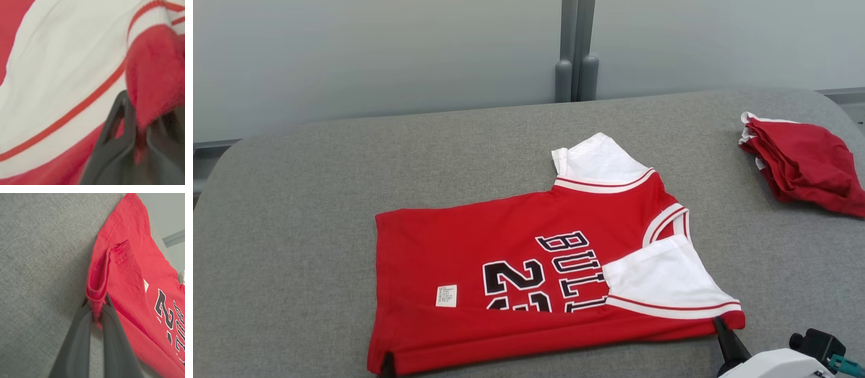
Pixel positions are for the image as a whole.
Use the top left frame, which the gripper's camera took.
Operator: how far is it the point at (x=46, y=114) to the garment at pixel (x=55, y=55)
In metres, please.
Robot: About 0.032 m
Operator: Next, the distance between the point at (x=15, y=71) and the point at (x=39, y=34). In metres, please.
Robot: About 0.027 m
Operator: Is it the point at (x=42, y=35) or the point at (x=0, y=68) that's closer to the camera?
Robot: The point at (x=42, y=35)
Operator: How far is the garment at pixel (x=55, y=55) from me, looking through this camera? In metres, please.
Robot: About 0.165 m
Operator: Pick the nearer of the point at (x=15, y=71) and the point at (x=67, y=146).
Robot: The point at (x=67, y=146)
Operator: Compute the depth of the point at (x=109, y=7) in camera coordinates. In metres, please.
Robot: About 0.147 m
